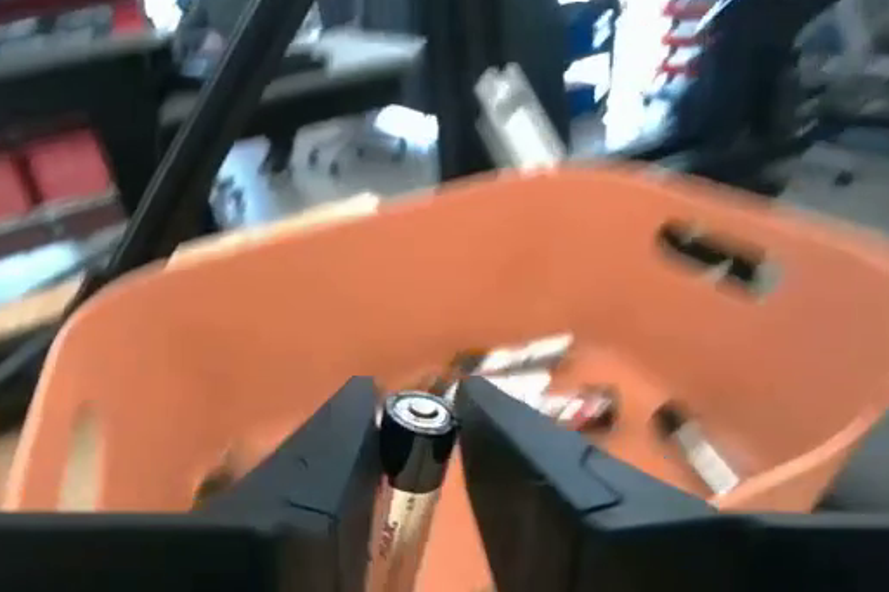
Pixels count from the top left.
<question>How far would my fingertips travel in a straight line to get to the silvery battery seen at (411, 454) in cm? Round it.</question>
<answer>2 cm</answer>
